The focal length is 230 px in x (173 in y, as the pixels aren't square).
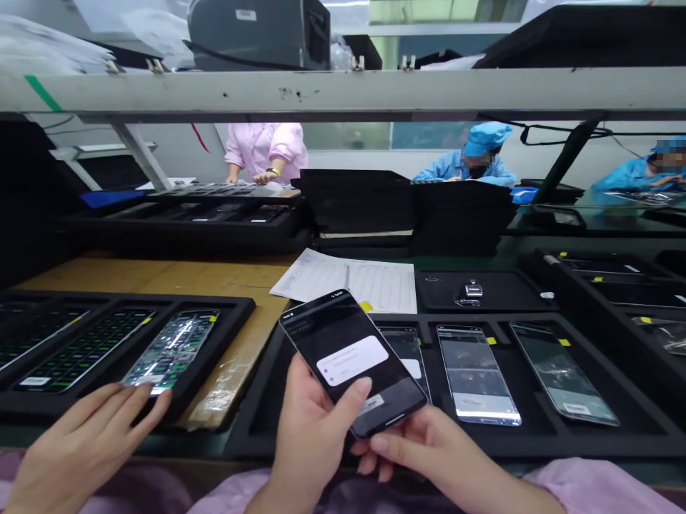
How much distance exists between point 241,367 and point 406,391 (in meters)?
0.250

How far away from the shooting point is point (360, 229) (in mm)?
596

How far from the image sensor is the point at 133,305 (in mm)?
459

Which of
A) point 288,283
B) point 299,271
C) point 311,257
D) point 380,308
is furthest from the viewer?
point 311,257

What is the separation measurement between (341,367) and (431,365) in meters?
0.186

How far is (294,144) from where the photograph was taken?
1.150 meters

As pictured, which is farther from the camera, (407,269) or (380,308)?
(407,269)

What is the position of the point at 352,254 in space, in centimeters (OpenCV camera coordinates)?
(2.7, -1.0, 62.3)

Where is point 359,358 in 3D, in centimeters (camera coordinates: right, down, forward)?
(1.6, 12.5, 21.2)

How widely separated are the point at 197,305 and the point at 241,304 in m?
0.080

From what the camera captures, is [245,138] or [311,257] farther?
[245,138]

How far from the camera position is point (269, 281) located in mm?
514

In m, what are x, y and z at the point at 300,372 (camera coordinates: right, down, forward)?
(-0.037, 0.137, 0.208)

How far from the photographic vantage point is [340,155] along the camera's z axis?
1.492 m

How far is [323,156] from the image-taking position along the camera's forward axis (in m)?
1.507

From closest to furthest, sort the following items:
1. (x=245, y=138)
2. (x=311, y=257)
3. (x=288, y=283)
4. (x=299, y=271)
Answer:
(x=288, y=283), (x=299, y=271), (x=311, y=257), (x=245, y=138)

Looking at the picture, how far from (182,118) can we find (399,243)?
3.302 ft

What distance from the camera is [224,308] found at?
425 mm

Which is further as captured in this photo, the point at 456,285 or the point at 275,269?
the point at 275,269

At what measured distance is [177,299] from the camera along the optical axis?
1.510 ft

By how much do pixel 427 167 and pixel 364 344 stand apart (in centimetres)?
154.3

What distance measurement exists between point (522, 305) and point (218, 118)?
3.963 feet

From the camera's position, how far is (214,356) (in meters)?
0.346
